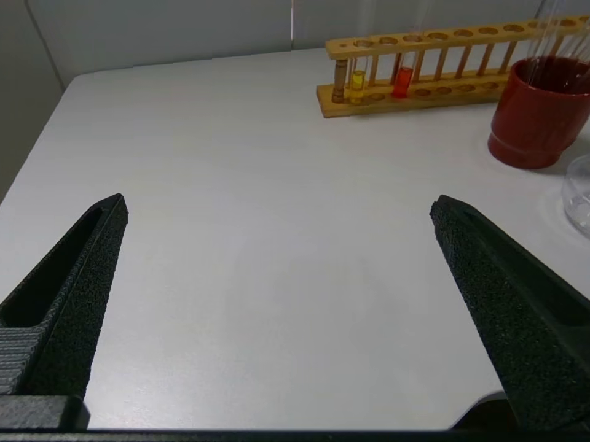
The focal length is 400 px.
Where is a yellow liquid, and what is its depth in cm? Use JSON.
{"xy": [359, 74], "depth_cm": 51.8}
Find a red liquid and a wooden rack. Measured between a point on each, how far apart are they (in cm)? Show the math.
Red liquid: pixel (405, 71), depth ≈ 48.9 cm
Wooden rack: pixel (440, 88), depth ≈ 51.8 cm
Gap across the image ≈ 5.9 cm
Depth gap = 51.8 - 48.9 = 2.9 cm
Total distance = √(gap across the image² + depth gap²) = √(5.9² + 2.9²) = 6.6 cm
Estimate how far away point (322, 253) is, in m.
0.362
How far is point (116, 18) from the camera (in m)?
0.631
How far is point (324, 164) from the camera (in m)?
0.450
